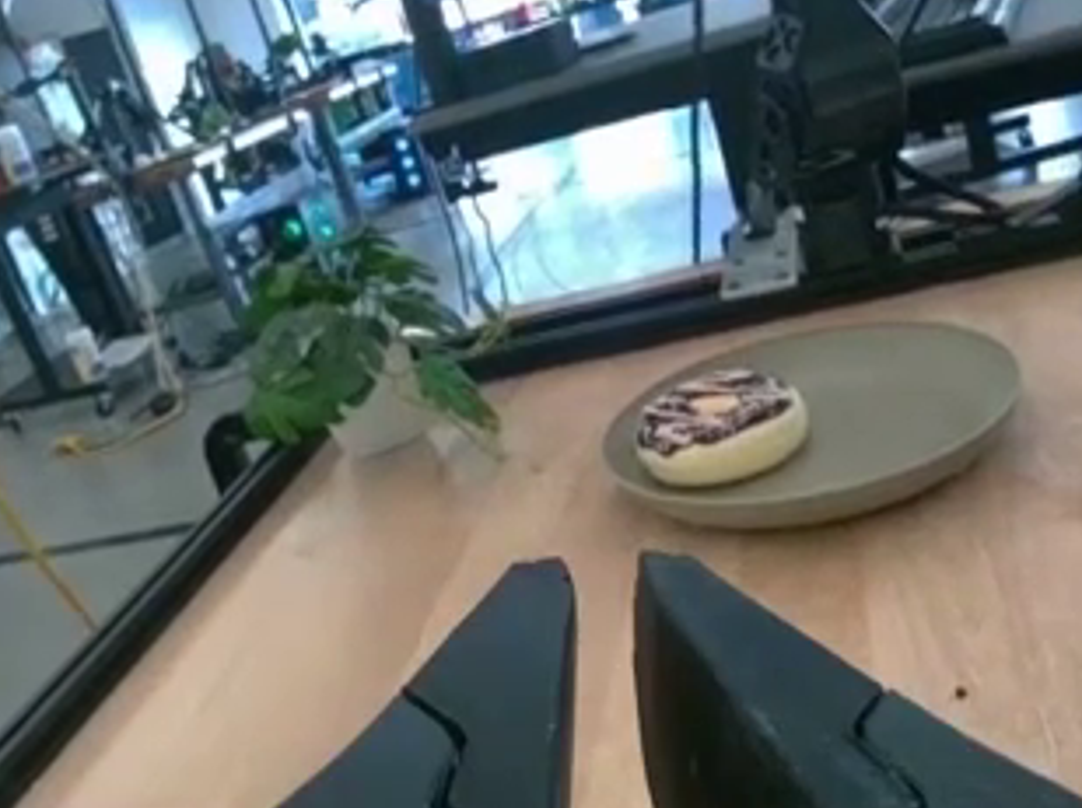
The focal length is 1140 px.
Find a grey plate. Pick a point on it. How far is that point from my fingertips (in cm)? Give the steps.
Where the fingertips would meet: pixel (590, 584), depth ≈ 11.0 cm
Grey plate: pixel (908, 386), depth ≈ 56.2 cm
Ahead = object depth - fingertip depth = 56.2 - 11.0 = 45.2 cm
Right of the fingertips ≈ 20.0 cm
Down from the fingertips ≈ -1.9 cm
Straight-line distance = sqrt(ahead^2 + right^2 + down^2) = sqrt(45.2^2 + 20.0^2 + (-1.9)^2) = 49.5 cm
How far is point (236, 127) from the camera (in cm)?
439.2
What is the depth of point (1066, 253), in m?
0.674
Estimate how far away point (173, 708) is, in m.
0.509
